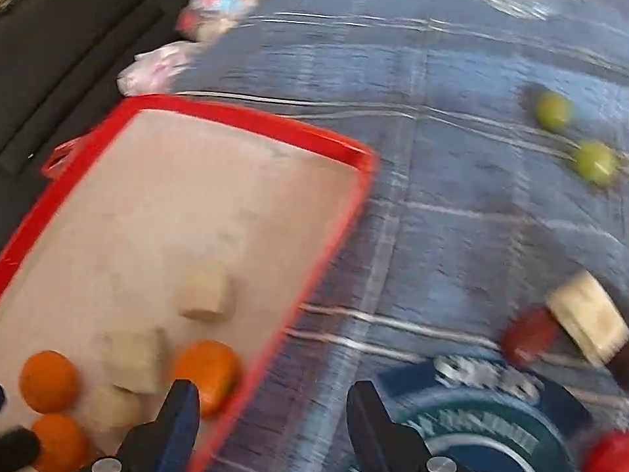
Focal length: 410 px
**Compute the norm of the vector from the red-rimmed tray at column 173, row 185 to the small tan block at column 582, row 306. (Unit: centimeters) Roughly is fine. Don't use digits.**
Twenty-four centimetres

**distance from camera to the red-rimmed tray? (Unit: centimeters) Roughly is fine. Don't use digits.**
Twenty-six centimetres

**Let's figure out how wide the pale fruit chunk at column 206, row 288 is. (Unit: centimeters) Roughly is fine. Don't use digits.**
Three centimetres

